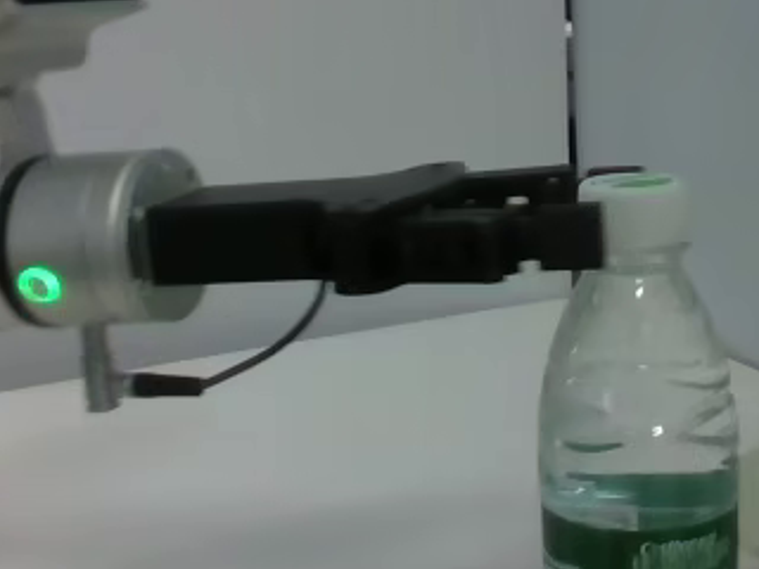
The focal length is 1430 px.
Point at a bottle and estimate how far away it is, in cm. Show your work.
Location: (636, 406)
Endpoints: (541, 472), (736, 472)
Apparent size = 736 − 541 = 195 px
Real size ≈ 5.6 cm
Distance from the camera = focal length × real size / apparent size = 1430 × 5.6 / 195 = 41.1 cm
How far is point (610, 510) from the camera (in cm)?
41.0
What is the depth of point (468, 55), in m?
0.952
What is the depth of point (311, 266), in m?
0.433
